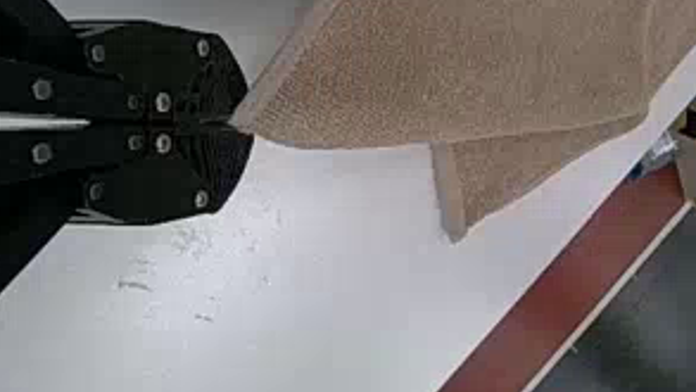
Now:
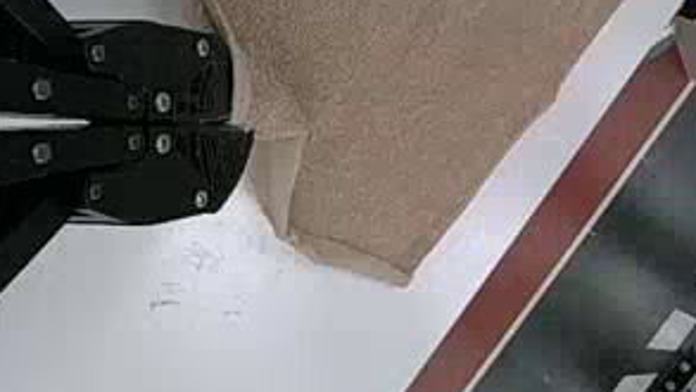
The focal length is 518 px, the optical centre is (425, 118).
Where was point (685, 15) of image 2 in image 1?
[687, 133]
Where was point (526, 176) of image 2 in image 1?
[535, 234]
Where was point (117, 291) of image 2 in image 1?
[79, 254]
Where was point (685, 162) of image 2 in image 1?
[675, 287]
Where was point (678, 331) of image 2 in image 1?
out of view
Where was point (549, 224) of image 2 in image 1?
[531, 332]
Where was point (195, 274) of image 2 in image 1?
[170, 256]
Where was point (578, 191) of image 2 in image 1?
[564, 300]
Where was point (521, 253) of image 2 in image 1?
[497, 359]
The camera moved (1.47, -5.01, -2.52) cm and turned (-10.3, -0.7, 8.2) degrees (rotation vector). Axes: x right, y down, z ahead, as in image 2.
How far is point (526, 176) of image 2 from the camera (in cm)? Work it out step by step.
Same point in image 1: (535, 234)
Lens distortion: small
With the camera's turn undone = (535, 234) rotated by (10.3, 0.7, -8.2) degrees = (548, 123)
Parallax in y = 123 - 176 = -53 px
Pixels from centre = 123 - 118 = 5 px
Depth = (focal length * move down - pixels from centre * move ahead) / parallax = (518 * (-5.01) - 5 * (-2.52)) / (-53) = (-2595.18 - (-12.6)) / (-53) = -2582.58 / (-53) = 48.7 cm
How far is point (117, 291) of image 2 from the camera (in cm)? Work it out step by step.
Same point in image 1: (79, 254)
Lens distortion: small
With the camera's turn undone = (79, 254) rotated by (10.3, 0.7, -8.2) degrees = (116, 202)
Parallax in y = 202 - 291 = -89 px
Pixels from centre = 202 - 118 = 84 px
Depth = (focal length * move down - pixels from centre * move ahead) / parallax = (518 * (-5.01) - 84 * (-2.52)) / (-89) = (-2595.18 - (-211.68)) / (-89) = -2383.5 / (-89) = 26.8 cm
